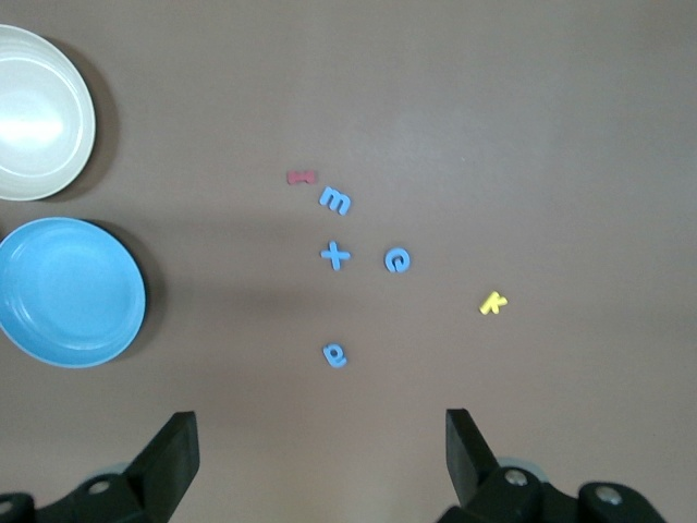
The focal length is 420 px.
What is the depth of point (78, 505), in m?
0.097
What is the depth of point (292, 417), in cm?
59.6
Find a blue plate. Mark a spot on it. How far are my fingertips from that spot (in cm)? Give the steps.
Where the fingertips would meet: pixel (323, 416), depth: about 16.4 cm
Blue plate: pixel (71, 282), depth: about 55.1 cm
Ahead = object depth - fingertip depth = 55.1 - 16.4 = 38.7 cm
Right of the fingertips: about -35.8 cm
Down from the fingertips: about -3.4 cm
Distance = sqrt(ahead^2 + right^2 + down^2) = sqrt(38.7^2 + (-35.8)^2 + (-3.4)^2) = 52.8 cm
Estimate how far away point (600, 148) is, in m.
0.534
